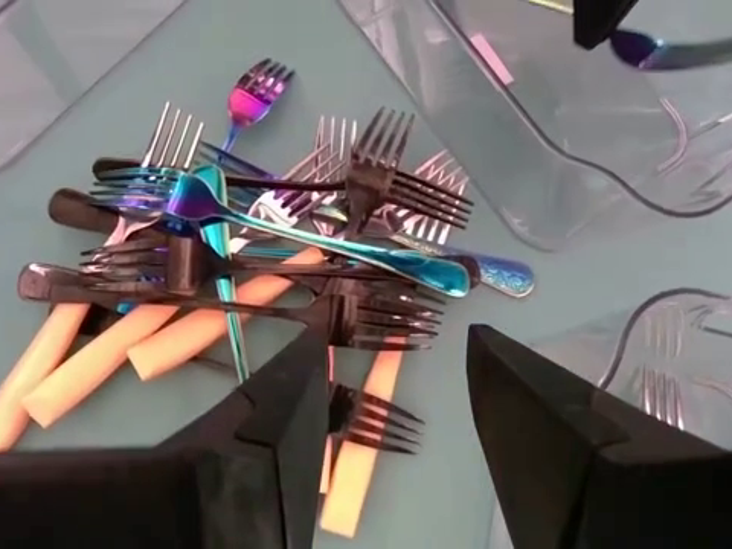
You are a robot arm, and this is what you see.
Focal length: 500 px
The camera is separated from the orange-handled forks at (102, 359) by 23.0 cm.
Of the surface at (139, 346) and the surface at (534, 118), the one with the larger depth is the surface at (534, 118).
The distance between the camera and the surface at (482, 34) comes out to 32.2 cm.
